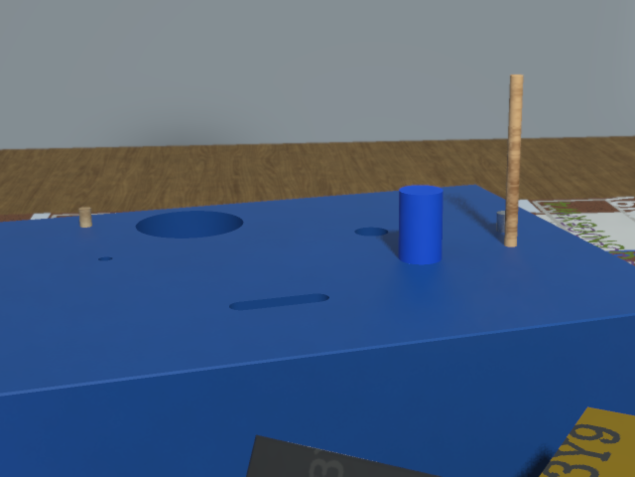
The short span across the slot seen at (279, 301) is 0.7 centimeters.
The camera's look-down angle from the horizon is 16°.
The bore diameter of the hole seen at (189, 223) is 3.6 centimeters.
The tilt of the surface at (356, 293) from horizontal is 0°.
